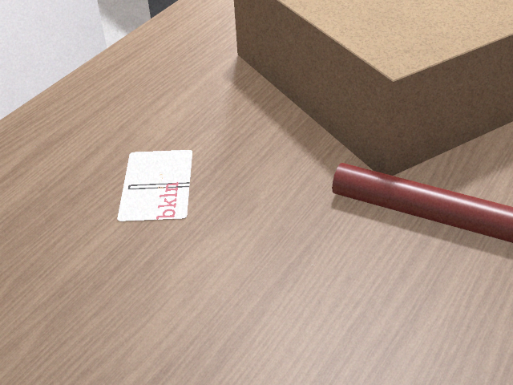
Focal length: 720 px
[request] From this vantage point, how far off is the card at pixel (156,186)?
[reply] about 59 cm
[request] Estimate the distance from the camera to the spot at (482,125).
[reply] about 61 cm
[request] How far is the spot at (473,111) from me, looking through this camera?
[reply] about 59 cm
